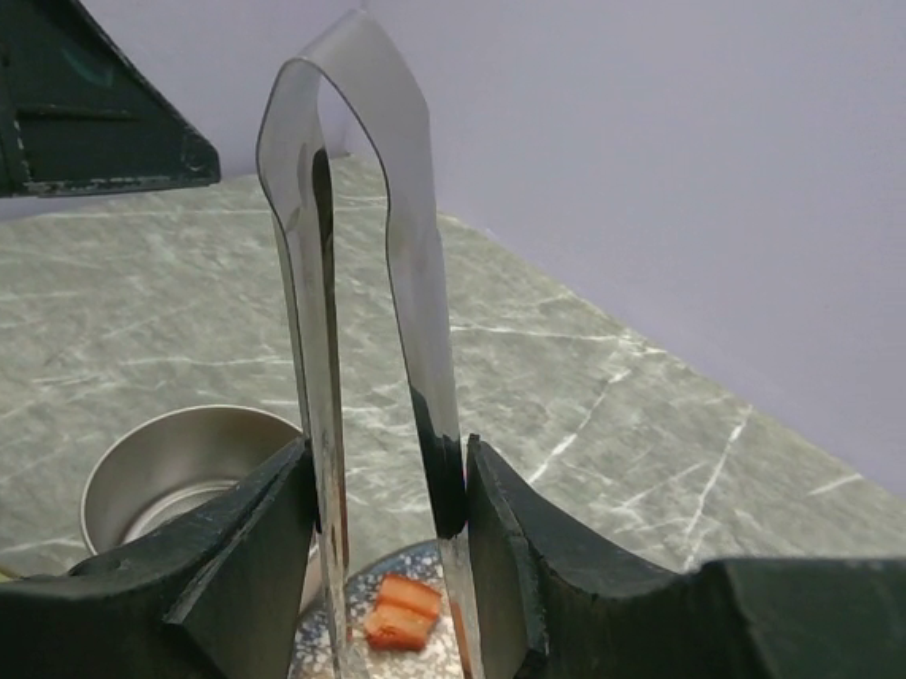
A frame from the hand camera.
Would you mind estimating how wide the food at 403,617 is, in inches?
About 1.2 inches.
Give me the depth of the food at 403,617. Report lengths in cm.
The depth is 30.6 centimeters.
